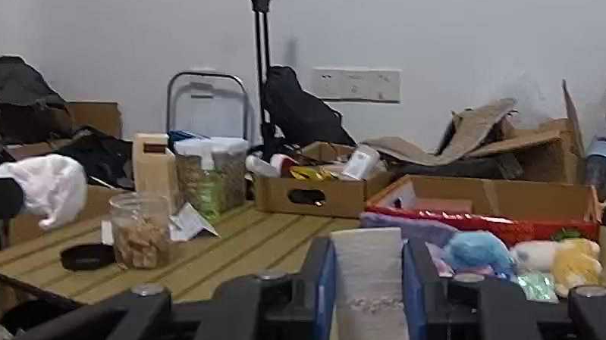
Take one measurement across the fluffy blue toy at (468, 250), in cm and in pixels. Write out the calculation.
True size: about 8.0 cm
Opposite edges: (445, 248), (509, 256)
Apparent size = sqrt((509 - 445)^2 + (256 - 248)^2) = 64 px
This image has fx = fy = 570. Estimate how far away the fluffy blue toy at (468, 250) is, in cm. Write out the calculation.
Depth = focal length * true size / apparent size = 570 * 8.0 / 64 = 71.2 cm
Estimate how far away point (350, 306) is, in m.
0.131
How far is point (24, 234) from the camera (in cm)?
117.2
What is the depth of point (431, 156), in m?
1.125
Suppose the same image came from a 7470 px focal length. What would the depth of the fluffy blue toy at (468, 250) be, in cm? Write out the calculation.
Depth = focal length * true size / apparent size = 7470 * 8.0 / 64 = 933.8 cm
